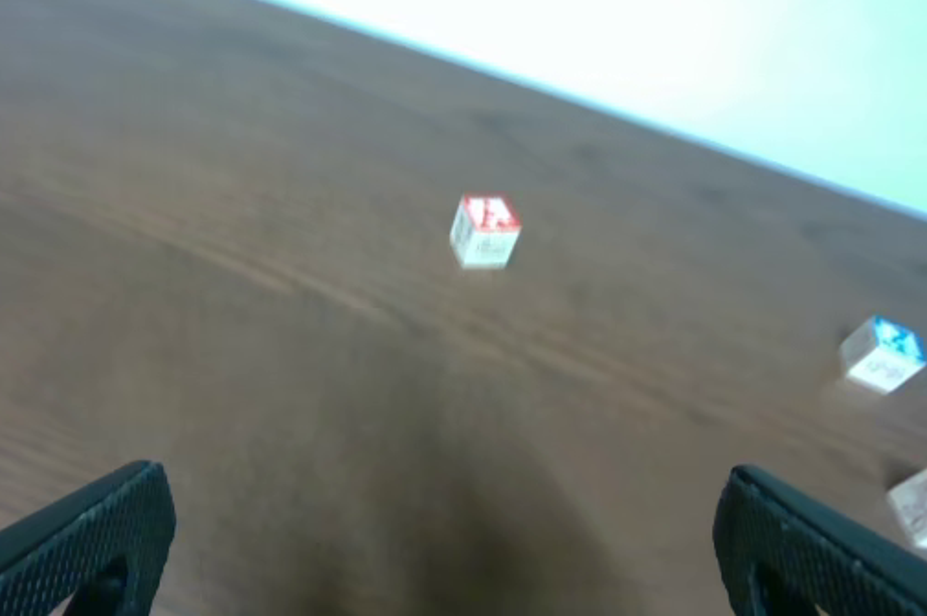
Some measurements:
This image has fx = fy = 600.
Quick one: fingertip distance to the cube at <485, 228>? 25.8 cm.
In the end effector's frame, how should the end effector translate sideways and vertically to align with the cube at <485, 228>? 2.6 cm to the right, 4.8 cm down.
